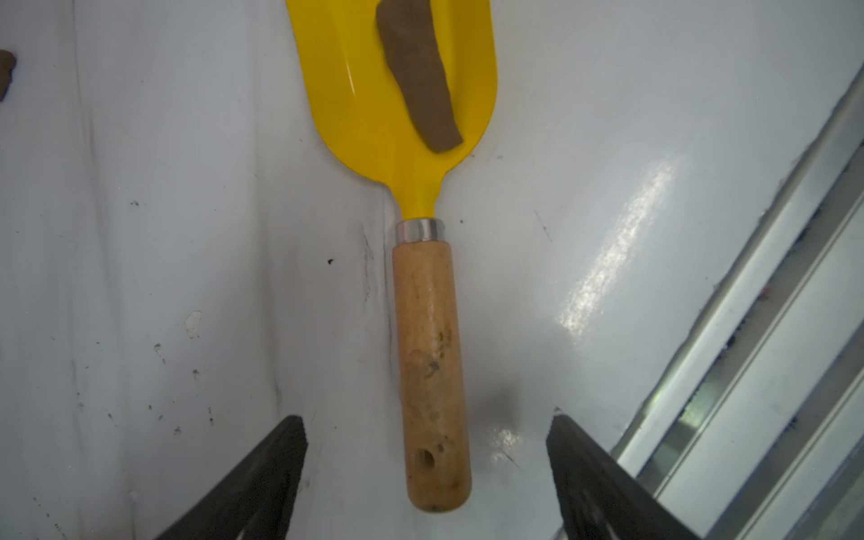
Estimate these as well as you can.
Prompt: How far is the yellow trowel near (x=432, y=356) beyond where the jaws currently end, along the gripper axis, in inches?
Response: 0.5 in

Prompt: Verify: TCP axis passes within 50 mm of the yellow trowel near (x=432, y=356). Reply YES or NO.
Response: YES

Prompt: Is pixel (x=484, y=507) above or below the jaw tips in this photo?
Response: below

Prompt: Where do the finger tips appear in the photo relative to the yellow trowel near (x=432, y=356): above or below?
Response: below

